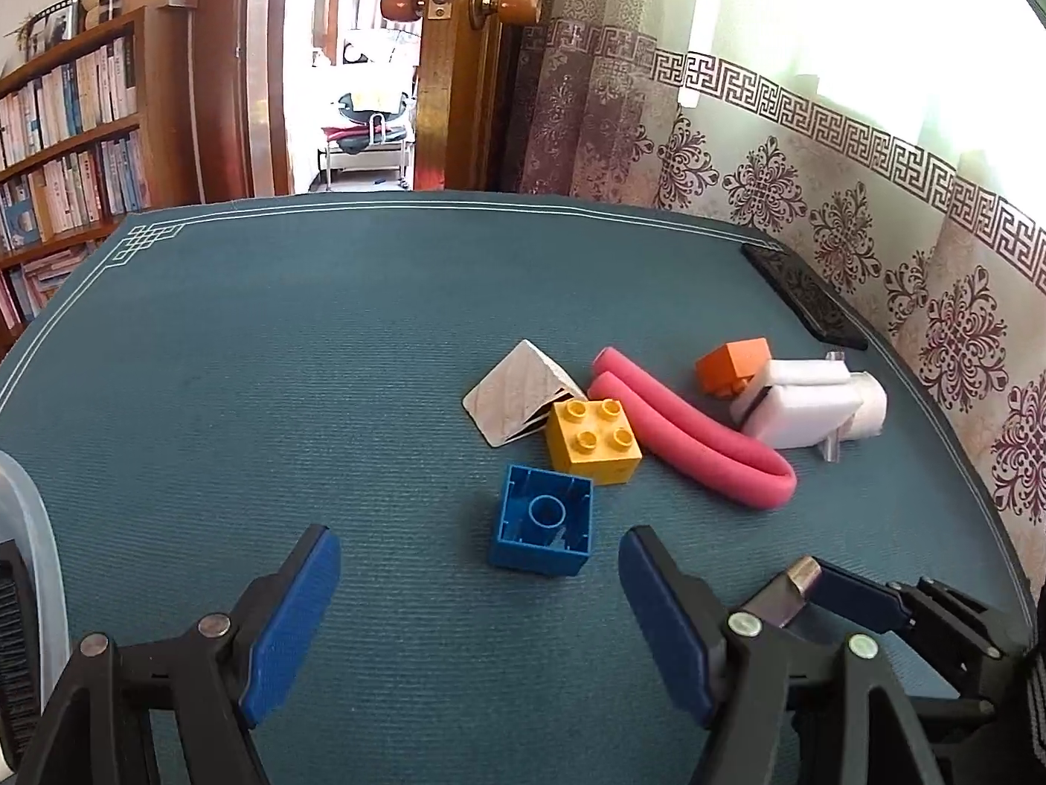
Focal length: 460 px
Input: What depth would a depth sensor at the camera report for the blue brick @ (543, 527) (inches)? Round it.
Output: 6 inches
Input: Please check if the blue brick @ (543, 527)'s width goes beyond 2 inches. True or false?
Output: False
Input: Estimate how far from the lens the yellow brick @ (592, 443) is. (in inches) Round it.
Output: 7 inches
